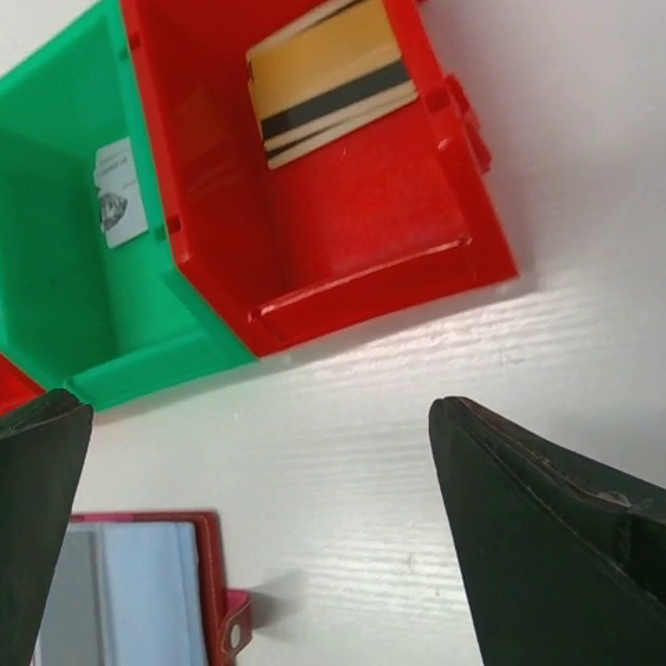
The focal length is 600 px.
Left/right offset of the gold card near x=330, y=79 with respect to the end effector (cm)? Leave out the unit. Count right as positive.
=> 3.3
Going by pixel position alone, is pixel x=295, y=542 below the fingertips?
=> yes
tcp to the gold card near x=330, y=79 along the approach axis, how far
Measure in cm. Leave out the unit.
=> 20.3
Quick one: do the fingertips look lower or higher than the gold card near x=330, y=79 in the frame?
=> lower
